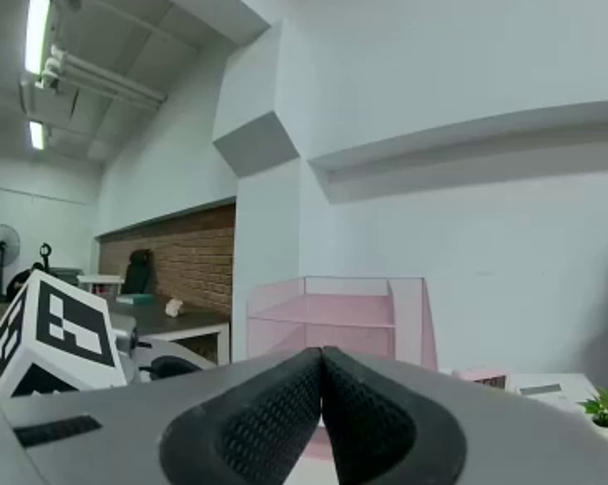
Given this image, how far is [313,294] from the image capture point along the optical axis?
660 millimetres

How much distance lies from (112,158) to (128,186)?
2.20 m

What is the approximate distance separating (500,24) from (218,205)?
1.62 meters

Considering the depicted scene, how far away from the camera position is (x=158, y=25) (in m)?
1.70

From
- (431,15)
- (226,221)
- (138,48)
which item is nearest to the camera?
(431,15)

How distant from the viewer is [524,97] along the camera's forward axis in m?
0.48

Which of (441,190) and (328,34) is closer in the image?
(441,190)

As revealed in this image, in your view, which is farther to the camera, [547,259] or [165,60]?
[165,60]

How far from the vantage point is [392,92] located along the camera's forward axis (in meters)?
0.74

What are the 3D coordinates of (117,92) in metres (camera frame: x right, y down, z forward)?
(-2.247, -1.722, 2.301)

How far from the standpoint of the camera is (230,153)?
43.23 inches

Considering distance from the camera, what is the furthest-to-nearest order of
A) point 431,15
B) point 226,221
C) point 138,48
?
point 138,48
point 226,221
point 431,15

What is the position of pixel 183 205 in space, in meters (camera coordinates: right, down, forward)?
(-0.868, -0.259, 1.705)

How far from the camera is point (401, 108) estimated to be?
2.370 feet

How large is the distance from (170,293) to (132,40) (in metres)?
2.68

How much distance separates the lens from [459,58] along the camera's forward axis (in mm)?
596

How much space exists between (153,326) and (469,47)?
1771 mm

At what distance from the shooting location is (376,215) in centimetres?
93.5

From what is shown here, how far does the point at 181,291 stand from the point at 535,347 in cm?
215.3

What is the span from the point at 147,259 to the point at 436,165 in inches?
102.60

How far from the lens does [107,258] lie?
3.95 meters

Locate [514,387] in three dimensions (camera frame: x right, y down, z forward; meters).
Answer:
(0.474, 0.347, 0.427)

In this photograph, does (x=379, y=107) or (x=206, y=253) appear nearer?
(x=379, y=107)
